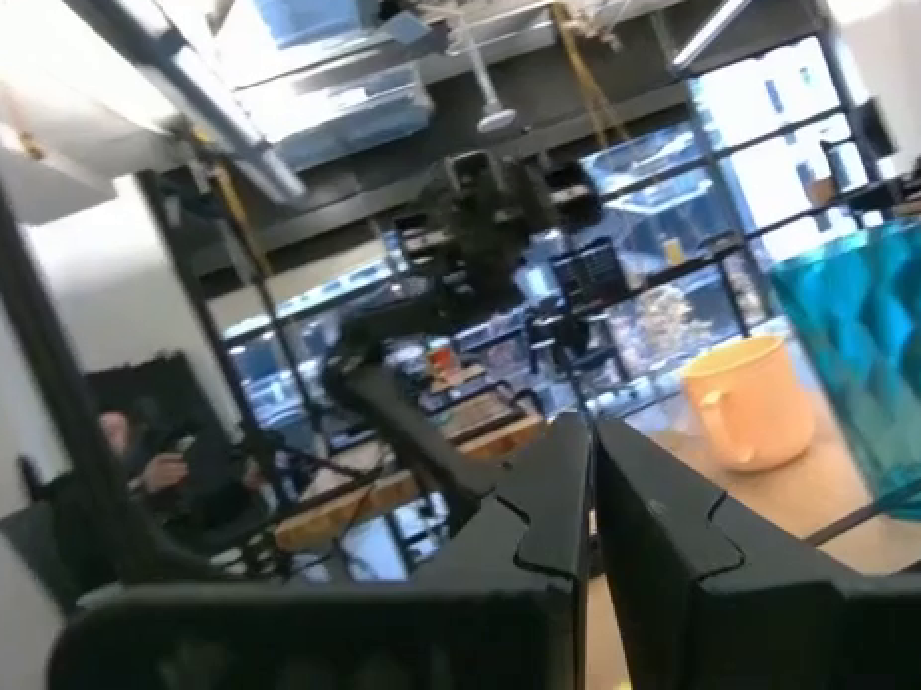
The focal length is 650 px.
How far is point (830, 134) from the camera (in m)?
4.665
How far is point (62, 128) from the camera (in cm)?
313.3
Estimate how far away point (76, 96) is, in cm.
299.6
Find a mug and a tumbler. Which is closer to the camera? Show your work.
Mug: pixel (754, 396), depth: about 48.1 cm
Tumbler: pixel (894, 362), depth: about 33.5 cm
Compare the depths: 33.5 < 48.1
Answer: tumbler
